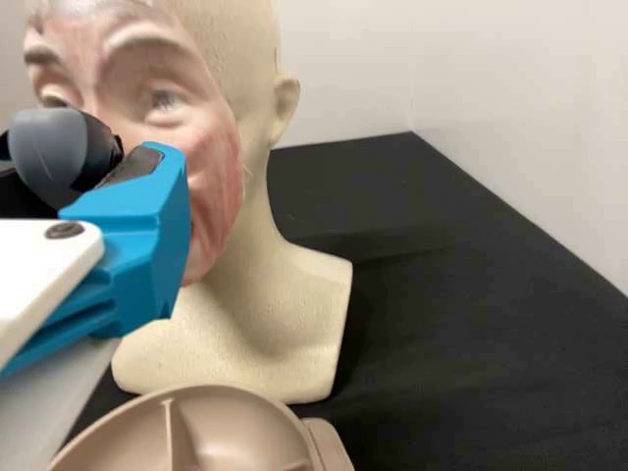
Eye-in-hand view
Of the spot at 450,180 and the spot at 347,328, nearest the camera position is the spot at 347,328.
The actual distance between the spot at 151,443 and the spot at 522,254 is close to 16.8 in.
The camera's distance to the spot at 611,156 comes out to 17.2 in.
